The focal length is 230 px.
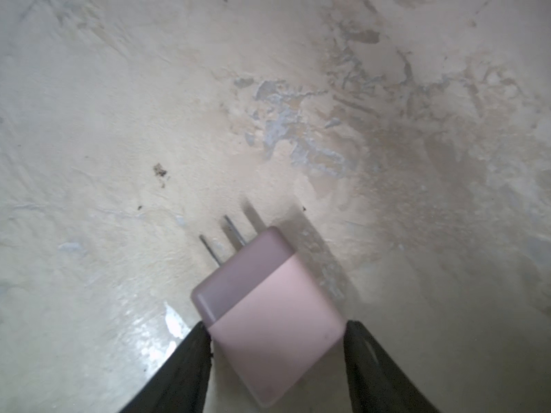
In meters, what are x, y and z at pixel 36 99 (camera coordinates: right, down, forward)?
(-0.133, -0.055, 0.130)

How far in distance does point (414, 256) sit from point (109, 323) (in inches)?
5.76

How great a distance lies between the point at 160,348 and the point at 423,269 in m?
0.127

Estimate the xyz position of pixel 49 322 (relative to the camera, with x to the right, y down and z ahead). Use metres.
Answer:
(-0.102, 0.049, 0.106)

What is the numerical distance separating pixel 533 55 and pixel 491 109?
5.0 centimetres

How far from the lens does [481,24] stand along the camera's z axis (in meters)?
0.143

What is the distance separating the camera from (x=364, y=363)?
0.075 meters

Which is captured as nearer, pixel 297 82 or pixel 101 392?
pixel 101 392

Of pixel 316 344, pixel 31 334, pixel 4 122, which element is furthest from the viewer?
pixel 4 122

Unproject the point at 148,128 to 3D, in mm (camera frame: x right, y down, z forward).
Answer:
(-69, -40, 127)

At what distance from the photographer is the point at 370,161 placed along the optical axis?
12.3 cm

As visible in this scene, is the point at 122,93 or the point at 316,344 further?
the point at 122,93

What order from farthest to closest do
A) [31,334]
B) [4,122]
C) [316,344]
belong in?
[4,122]
[31,334]
[316,344]

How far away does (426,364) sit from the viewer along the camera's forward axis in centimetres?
10.3

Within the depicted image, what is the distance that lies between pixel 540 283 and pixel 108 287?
207 millimetres

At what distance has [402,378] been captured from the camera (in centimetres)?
6.6

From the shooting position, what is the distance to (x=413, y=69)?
136mm

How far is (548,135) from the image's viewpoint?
12.7 centimetres

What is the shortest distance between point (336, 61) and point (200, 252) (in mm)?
126

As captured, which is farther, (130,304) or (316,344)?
(130,304)

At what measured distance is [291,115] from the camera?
0.129m

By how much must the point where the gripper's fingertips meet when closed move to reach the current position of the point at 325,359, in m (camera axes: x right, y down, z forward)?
(0.021, 0.014, 0.008)

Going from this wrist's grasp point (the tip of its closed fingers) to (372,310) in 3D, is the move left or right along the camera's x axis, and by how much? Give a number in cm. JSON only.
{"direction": "right", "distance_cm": 4.3}

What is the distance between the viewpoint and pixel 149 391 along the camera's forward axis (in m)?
0.062

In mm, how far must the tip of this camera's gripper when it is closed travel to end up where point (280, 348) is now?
12

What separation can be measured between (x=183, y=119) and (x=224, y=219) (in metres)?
0.058

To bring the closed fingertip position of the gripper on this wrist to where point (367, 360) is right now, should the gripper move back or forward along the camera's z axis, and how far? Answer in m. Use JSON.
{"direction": "back", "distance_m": 0.022}
